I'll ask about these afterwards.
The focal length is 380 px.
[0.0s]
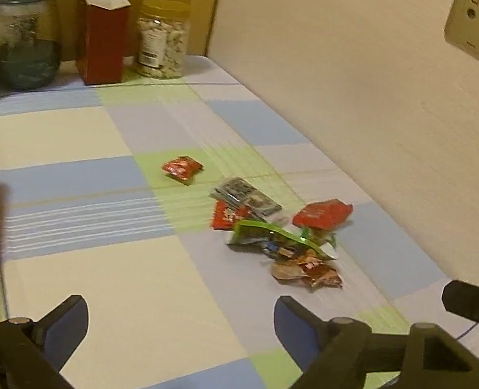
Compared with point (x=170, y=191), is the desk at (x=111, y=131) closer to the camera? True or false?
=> false
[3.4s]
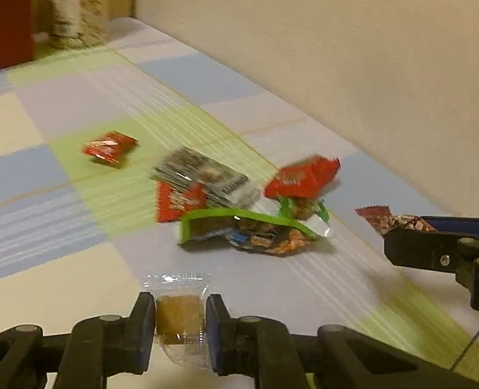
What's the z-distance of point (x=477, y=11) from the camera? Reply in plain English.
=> It's roughly 10.6 in from the lens.
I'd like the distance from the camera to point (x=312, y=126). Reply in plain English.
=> Maybe 17.5 in.
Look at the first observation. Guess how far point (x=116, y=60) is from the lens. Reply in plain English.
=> Estimated at 23.6 in.
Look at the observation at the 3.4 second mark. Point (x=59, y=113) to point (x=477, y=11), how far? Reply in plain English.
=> My estimate is 17.4 in.
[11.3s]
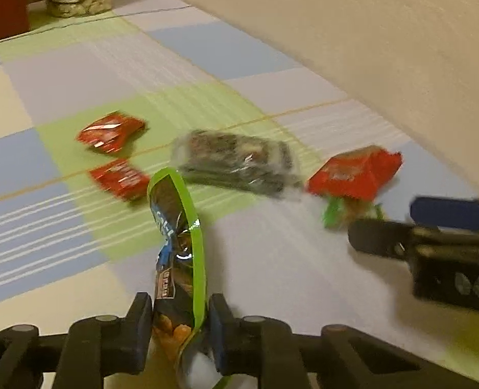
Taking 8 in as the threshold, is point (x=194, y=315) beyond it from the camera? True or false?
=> false
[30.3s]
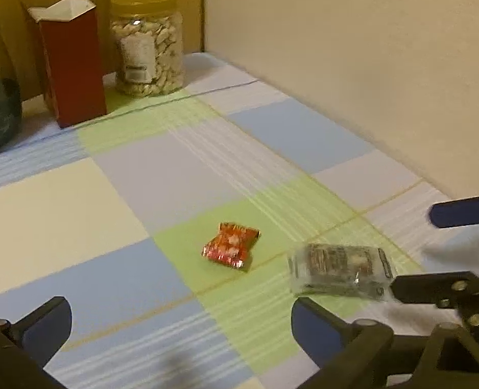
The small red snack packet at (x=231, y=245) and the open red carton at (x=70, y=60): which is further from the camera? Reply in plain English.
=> The open red carton is further away.
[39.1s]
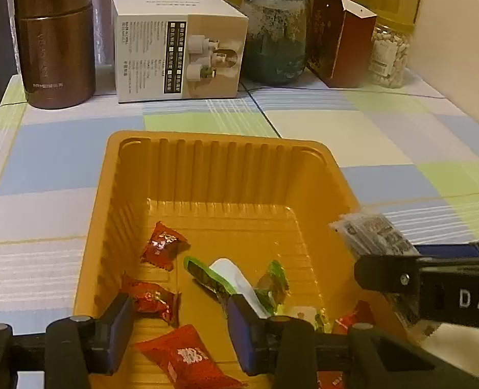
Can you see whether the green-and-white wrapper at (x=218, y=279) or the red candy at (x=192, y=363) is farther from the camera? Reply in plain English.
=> That's the green-and-white wrapper.
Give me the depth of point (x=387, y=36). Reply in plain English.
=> Depth: 25.5 in.
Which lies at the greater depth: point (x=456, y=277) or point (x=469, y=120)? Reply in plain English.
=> Point (x=469, y=120) lies farther out.
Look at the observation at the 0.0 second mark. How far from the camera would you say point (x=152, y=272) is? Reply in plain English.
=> Maybe 13.1 in.
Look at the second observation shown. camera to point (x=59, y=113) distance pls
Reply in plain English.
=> It's about 15.0 in away.
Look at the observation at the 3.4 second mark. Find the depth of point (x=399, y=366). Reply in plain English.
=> About 3.0 in.
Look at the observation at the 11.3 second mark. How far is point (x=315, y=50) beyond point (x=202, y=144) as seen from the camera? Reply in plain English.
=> 6.3 in more distance.
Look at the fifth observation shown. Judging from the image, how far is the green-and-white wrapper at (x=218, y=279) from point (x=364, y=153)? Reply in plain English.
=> Estimated: 12.4 in.
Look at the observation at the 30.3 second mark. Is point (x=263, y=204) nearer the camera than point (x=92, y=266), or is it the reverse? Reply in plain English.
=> Point (x=92, y=266) is the nearer one.
